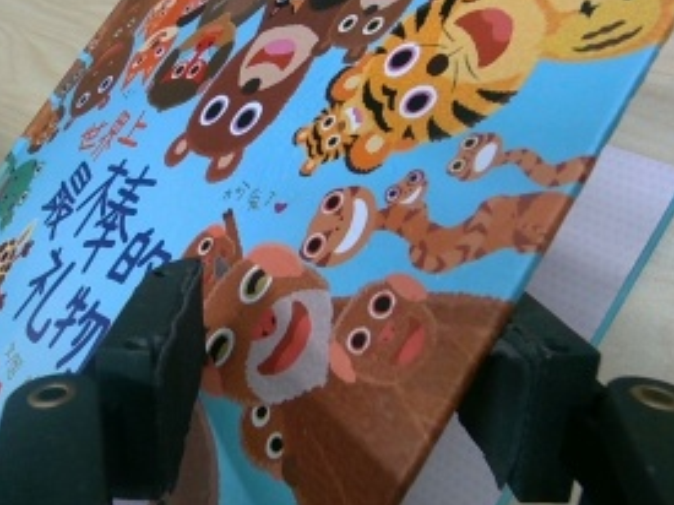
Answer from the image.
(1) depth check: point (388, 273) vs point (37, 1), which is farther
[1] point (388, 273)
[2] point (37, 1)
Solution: [2]
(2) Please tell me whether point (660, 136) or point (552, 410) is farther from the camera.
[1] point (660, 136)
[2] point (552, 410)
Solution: [1]
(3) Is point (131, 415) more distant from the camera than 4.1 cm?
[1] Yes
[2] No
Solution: [1]
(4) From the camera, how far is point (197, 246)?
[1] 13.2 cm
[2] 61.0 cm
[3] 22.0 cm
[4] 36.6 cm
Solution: [1]
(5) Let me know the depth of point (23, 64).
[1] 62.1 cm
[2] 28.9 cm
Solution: [2]
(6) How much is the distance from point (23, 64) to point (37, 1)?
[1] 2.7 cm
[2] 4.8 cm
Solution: [2]
